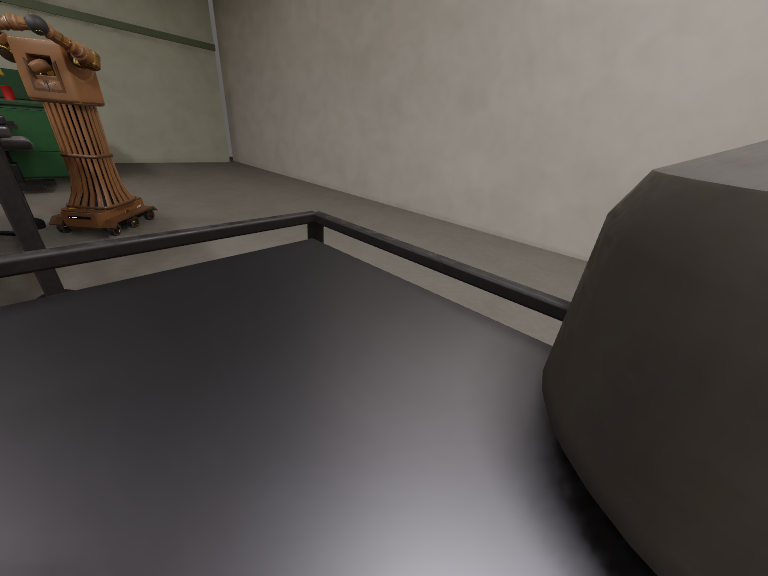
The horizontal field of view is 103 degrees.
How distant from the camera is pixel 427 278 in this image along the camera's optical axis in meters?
2.226

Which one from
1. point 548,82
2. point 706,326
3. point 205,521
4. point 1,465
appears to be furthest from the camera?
point 548,82

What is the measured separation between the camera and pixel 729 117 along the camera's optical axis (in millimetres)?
2078

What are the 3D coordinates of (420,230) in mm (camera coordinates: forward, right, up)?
(3302, 396, 624)

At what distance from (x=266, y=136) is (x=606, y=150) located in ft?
17.971

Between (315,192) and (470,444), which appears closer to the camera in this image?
(470,444)

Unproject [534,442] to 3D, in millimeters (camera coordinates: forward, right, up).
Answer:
(436, 215, -221)

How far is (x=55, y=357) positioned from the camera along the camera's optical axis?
1.632ft

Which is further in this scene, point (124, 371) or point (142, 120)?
point (142, 120)

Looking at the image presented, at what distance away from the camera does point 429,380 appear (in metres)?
0.527

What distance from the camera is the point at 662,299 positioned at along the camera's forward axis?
0.298 metres

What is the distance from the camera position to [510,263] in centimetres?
265.2

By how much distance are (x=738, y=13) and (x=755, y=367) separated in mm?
3167

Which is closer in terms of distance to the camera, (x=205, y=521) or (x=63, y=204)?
(x=205, y=521)

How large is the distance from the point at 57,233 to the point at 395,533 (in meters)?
3.322

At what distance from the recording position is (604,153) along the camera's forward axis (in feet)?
8.429

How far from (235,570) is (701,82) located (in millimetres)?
3421

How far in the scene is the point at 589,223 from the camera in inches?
109.60

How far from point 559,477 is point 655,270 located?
280 millimetres

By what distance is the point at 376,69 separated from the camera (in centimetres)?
377.8

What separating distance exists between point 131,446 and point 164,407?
0.060 m

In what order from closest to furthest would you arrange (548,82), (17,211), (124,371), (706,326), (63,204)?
(706,326) < (124,371) < (17,211) < (548,82) < (63,204)

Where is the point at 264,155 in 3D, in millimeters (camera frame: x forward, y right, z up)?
(6000, -2356, 2612)
